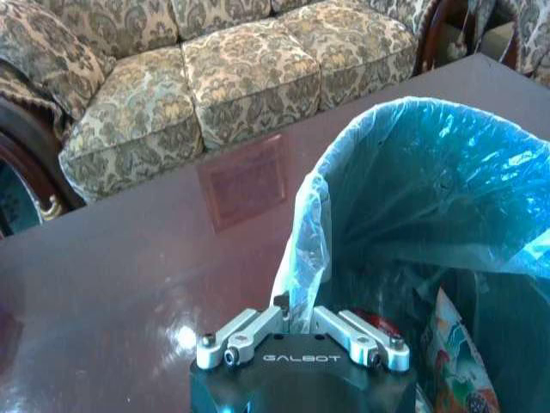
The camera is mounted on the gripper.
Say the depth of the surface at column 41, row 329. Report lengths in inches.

21.2 inches

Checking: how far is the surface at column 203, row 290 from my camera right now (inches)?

21.8 inches

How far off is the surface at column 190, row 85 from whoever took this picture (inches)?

46.7 inches

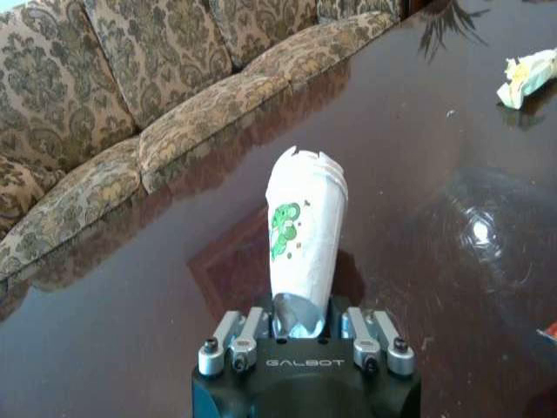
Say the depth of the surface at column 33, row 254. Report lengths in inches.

31.0 inches

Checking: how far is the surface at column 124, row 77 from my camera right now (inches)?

49.6 inches

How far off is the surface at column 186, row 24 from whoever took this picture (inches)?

52.0 inches

